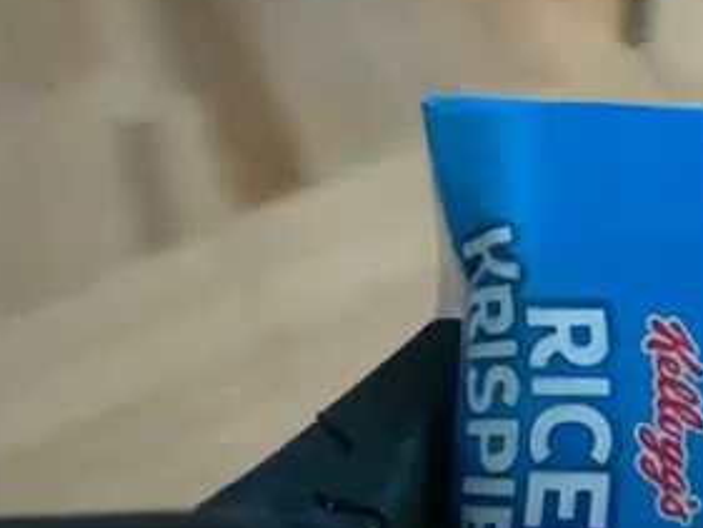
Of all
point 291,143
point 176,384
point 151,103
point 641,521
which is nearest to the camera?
point 641,521

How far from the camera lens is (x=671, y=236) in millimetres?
75

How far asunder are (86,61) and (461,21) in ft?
0.69

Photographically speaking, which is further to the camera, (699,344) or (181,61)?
(181,61)

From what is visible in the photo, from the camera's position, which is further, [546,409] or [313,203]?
[313,203]

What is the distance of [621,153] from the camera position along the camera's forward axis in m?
0.08

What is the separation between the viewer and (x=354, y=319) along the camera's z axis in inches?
12.54

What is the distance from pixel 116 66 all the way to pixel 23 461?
23.1cm

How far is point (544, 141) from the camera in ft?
0.27

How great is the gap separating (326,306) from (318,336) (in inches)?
0.48

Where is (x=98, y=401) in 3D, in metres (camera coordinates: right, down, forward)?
(-0.092, 0.051, 0.332)

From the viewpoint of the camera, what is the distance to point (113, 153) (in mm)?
446

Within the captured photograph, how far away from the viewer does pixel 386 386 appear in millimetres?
84

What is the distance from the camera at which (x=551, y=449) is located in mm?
71

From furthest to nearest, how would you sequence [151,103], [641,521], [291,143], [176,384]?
[151,103] > [291,143] > [176,384] > [641,521]

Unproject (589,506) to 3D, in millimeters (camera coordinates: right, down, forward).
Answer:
(20, 21, 68)

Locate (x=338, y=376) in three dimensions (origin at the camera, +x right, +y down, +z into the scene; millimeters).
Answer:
(-3, 41, 310)

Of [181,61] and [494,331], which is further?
[181,61]

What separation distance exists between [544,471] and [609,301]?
1.7 cm

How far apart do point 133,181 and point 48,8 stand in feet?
0.48

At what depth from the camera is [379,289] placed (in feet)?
1.05

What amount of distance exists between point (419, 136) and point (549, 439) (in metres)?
0.34

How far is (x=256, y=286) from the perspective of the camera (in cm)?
33.6
